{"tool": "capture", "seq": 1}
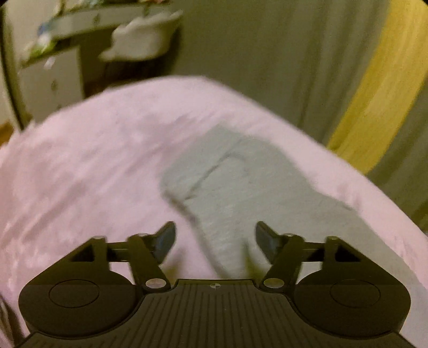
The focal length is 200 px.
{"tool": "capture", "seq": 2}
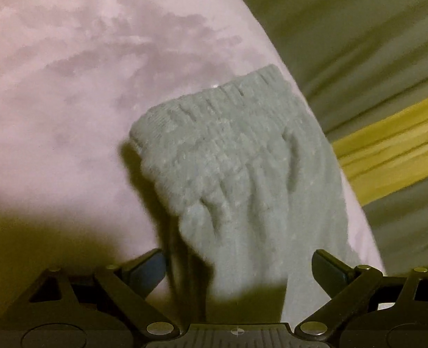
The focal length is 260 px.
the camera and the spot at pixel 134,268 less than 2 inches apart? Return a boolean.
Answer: false
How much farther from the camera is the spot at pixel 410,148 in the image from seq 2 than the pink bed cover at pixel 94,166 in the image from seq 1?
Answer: 21 inches
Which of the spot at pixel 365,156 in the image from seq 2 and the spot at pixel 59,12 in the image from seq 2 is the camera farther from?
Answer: the spot at pixel 365,156 in the image from seq 2
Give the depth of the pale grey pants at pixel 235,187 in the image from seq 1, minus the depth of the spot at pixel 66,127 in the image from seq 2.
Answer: 6 inches
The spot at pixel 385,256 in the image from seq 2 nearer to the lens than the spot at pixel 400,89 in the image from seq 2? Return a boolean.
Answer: false
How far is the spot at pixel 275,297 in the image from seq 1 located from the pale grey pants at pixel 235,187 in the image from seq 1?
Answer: approximately 9 inches
